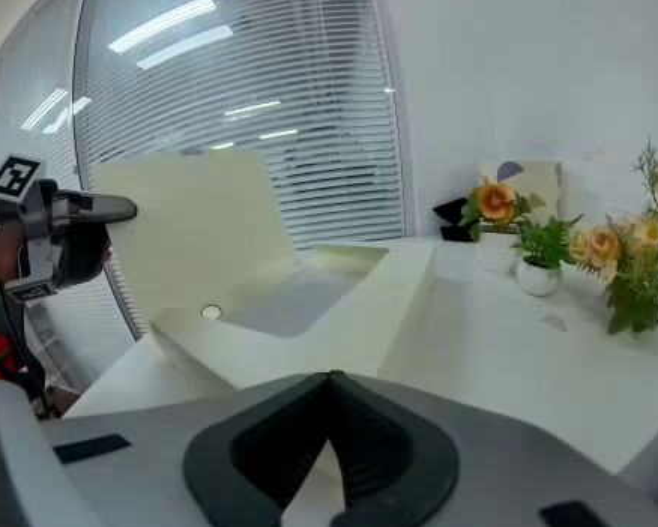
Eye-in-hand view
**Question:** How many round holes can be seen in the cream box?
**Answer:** One round hole can be seen in the cream box.

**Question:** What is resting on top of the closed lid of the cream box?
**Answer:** The lid of the cream box isn't closed; it is standing open.

**Question:** I'd like to know the distance between the lid at [208, 228] and the box at [368, 290]. Answer in centimeters. A rough figure will do.
**Answer:** 25

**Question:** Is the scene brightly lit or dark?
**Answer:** Brightly lit

